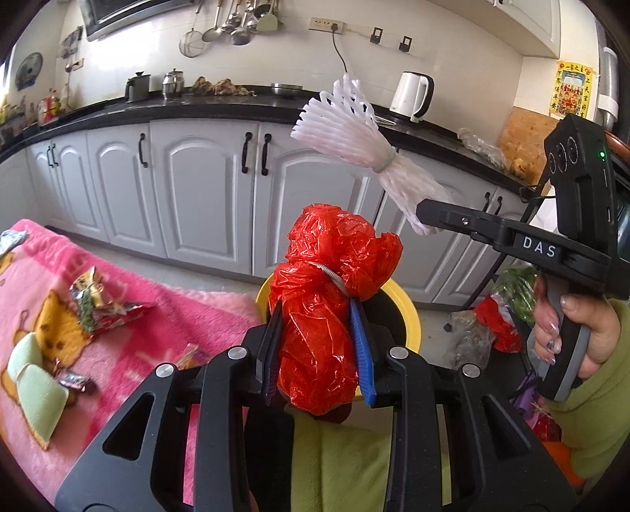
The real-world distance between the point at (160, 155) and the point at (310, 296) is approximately 82.3cm.
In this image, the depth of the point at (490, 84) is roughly 81.0cm.
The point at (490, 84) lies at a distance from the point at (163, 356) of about 161.8cm.
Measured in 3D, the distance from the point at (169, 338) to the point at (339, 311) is 21.7cm.
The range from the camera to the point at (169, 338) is 22.1cm.
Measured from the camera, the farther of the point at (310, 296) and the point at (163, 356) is the point at (163, 356).
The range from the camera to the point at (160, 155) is 65.1cm.
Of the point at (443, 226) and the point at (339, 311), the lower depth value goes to the point at (339, 311).
